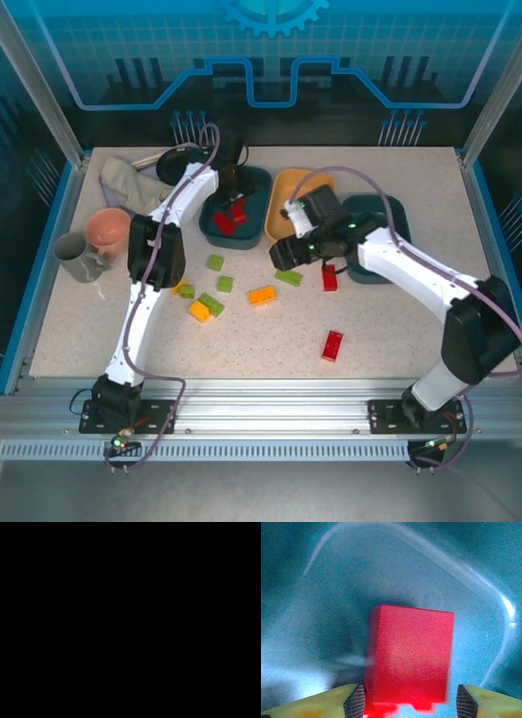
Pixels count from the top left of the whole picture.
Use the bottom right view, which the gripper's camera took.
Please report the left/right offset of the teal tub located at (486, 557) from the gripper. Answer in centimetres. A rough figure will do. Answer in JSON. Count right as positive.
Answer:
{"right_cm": 4}
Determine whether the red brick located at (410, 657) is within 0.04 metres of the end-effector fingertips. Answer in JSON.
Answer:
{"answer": true}
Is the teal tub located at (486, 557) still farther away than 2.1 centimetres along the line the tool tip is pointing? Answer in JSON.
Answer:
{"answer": true}
